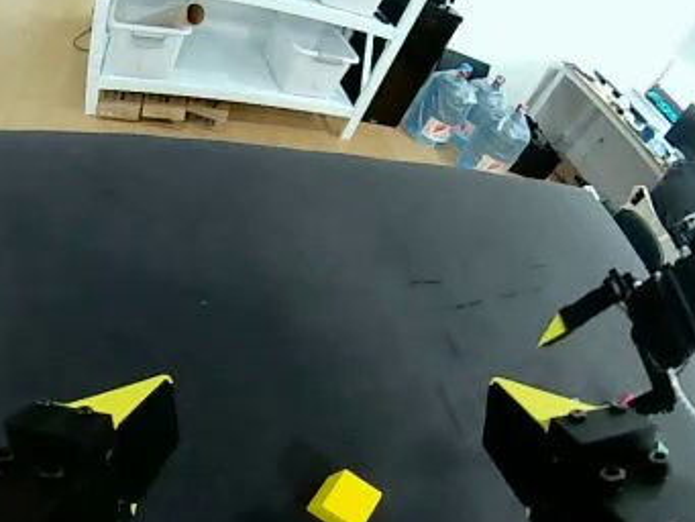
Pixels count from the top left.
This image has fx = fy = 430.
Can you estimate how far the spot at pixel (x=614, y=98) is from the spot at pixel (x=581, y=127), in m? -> 0.780m
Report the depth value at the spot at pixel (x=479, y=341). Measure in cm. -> 40.8cm
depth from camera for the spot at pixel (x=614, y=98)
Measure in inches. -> 89.5in
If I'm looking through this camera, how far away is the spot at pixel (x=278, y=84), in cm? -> 162.1cm
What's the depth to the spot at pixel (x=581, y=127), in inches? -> 119.4in
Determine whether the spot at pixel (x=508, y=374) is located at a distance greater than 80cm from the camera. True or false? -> false
